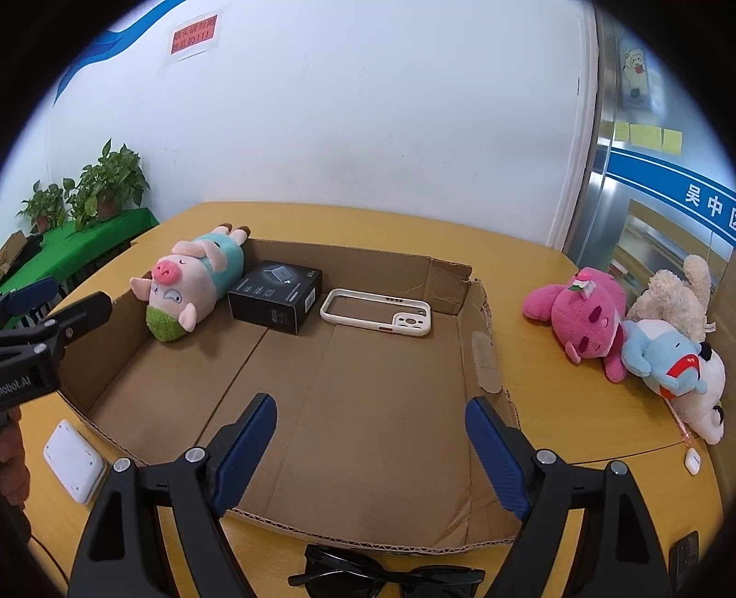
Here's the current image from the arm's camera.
[request] I'd like to know which is nearer the camera: the spot at pixel (571, 202) or the spot at pixel (607, 377).
[reply] The spot at pixel (607, 377)
[request] Between the spot at pixel (453, 256) and the spot at pixel (578, 314), which is further from where the shot was taken?
[reply] The spot at pixel (453, 256)
[request] the camera and the spot at pixel (408, 283) less than 64 centimeters apart? (yes/no)
[reply] Yes
[request] Distance of the spot at pixel (536, 390) from camera < 20 centimeters? (yes/no)
[reply] No
[request] Distance from the spot at pixel (453, 256) to the spot at pixel (536, 390)? (Unit: cm)
[reply] 40.1 centimeters
[request] How far is the spot at pixel (581, 306) from where the picture was taken? (Unit: cm)
[reply] 34.0 centimeters
[request] How distant is the spot at pixel (581, 306) from the spot at pixel (607, 377)? (Unit: cm)
[reply] 14.3 centimeters
[request] What's the distance between the spot at pixel (408, 283) and the spot at pixel (578, 314)? (Unit: cm)
[reply] 27.3 centimeters
